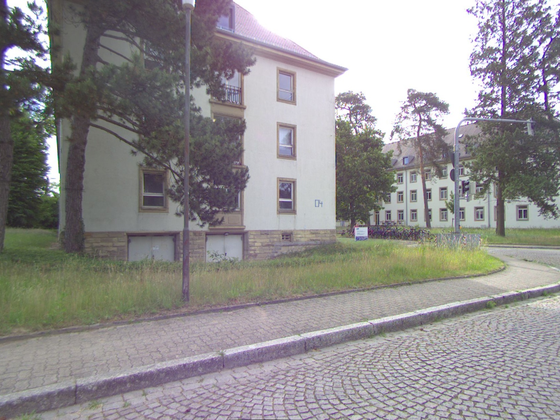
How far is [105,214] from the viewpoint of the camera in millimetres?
16594

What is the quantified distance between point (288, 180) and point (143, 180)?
912 centimetres

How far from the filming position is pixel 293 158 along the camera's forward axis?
22.8 metres

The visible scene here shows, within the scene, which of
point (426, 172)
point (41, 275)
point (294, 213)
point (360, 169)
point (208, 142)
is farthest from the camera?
point (426, 172)

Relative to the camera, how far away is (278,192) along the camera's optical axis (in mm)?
25891

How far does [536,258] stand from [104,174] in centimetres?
2038

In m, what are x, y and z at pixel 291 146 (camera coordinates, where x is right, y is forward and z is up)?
(0.76, 22.96, 4.03)

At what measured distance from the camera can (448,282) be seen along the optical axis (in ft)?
26.9

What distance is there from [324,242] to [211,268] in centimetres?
1608

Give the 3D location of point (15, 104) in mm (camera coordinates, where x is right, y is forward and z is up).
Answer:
(-5912, 7507, 2268)

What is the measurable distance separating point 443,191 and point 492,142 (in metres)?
34.1

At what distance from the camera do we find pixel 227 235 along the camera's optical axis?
20.6m

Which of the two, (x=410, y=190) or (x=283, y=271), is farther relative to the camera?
(x=410, y=190)

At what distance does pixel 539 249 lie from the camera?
19161 mm

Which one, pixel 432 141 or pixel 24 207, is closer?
pixel 24 207

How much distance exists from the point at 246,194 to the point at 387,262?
42.0 ft

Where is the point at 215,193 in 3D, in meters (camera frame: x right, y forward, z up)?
(-2.21, 11.79, 0.57)

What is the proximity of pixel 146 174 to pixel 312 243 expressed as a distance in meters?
11.5

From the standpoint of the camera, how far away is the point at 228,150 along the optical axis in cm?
1077

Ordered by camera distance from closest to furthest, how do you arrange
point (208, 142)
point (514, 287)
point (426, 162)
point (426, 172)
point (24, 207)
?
point (514, 287) → point (208, 142) → point (24, 207) → point (426, 162) → point (426, 172)

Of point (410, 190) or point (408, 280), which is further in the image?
point (410, 190)

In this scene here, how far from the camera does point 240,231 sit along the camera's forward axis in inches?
827

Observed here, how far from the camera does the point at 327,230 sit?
24.2 m
